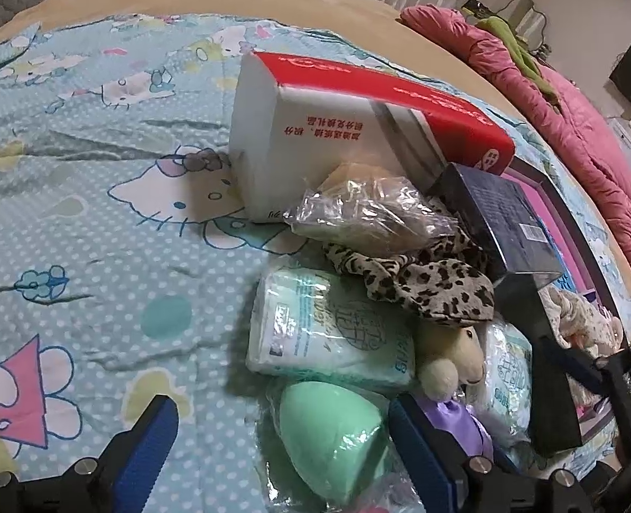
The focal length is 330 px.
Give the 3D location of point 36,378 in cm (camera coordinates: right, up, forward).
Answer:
(-11.6, -4.6, 9.1)

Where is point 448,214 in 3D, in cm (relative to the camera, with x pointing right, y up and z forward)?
(7.5, 2.6, 17.3)

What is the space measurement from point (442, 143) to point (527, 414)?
163 millimetres

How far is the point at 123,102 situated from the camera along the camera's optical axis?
0.693 feet

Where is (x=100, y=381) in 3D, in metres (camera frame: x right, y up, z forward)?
(-0.088, -0.048, 0.104)

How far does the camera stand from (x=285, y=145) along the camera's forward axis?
14.6cm

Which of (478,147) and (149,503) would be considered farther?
(478,147)

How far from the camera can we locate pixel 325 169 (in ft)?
0.53

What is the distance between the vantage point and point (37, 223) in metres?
0.13

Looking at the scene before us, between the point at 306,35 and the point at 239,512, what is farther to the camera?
the point at 306,35

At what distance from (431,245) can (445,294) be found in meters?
0.03

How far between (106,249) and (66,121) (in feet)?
0.46

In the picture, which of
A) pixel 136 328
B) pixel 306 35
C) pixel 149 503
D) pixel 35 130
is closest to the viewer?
pixel 149 503

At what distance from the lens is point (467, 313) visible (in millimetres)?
121

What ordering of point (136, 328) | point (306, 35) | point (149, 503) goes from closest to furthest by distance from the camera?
1. point (149, 503)
2. point (136, 328)
3. point (306, 35)

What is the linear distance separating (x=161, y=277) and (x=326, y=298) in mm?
76

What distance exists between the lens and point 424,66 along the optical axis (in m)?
0.57

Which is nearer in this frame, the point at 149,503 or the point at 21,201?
the point at 149,503

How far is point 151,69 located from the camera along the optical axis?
10.30 inches

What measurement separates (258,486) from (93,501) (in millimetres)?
74

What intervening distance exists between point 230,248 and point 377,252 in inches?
2.92

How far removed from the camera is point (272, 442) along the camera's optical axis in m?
0.12

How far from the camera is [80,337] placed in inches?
4.30
